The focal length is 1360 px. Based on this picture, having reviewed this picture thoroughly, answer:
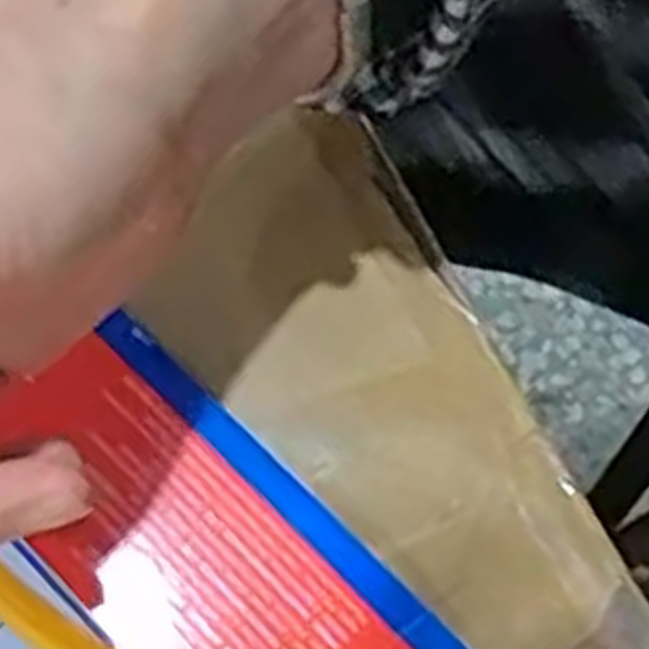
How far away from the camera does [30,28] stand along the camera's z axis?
0.725 feet

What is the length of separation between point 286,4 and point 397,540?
116mm

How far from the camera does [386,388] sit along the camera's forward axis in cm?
31.5

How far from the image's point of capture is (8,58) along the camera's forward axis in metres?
0.21

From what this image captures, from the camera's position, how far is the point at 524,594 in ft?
0.97

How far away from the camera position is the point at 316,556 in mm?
283

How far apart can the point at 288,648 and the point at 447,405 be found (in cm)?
7.3

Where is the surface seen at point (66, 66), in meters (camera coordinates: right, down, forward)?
(-0.041, -0.041, 0.217)

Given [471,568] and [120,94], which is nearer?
[120,94]

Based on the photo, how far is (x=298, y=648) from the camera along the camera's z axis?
0.27 m

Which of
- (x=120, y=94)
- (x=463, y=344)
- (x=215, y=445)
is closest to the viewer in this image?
(x=120, y=94)

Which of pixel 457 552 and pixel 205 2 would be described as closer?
pixel 205 2

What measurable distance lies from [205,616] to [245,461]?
0.120 feet

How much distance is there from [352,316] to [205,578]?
7.9 cm

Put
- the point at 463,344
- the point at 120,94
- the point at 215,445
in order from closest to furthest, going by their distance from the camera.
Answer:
the point at 120,94 < the point at 215,445 < the point at 463,344

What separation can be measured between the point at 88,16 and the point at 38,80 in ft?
0.06

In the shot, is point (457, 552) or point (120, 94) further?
point (457, 552)

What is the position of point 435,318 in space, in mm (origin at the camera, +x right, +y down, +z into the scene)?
(26, -1, 328)

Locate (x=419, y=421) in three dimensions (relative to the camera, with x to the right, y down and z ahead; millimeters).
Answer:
(22, 22, 313)

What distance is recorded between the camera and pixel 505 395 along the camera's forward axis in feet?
1.05

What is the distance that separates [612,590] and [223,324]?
106mm

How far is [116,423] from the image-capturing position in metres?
0.29

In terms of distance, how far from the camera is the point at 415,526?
30.0 centimetres
